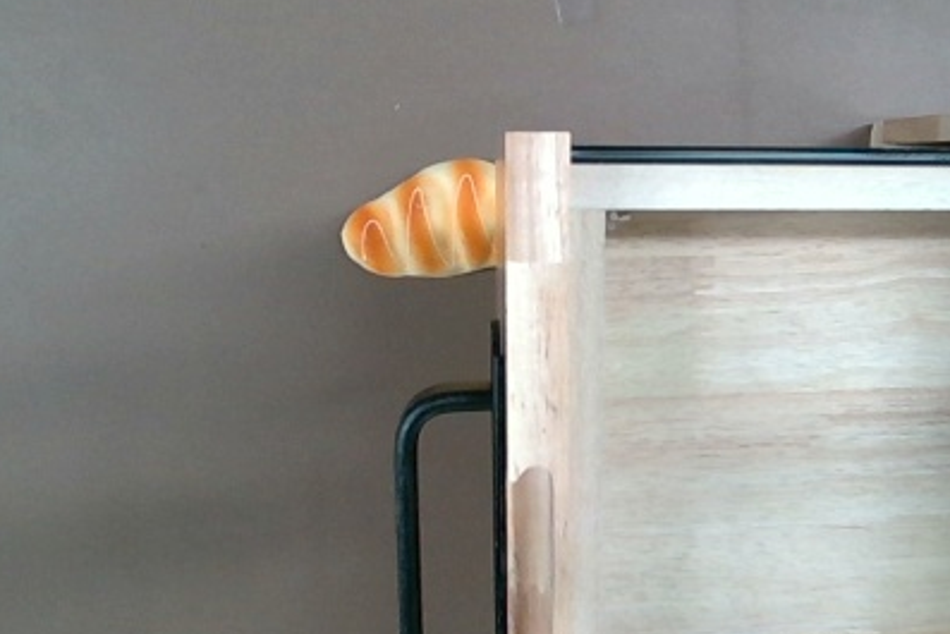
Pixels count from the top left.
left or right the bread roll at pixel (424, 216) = left
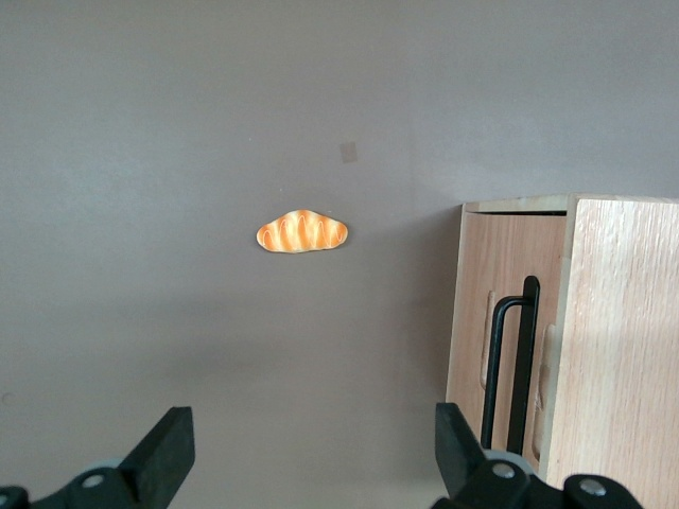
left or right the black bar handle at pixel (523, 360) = right
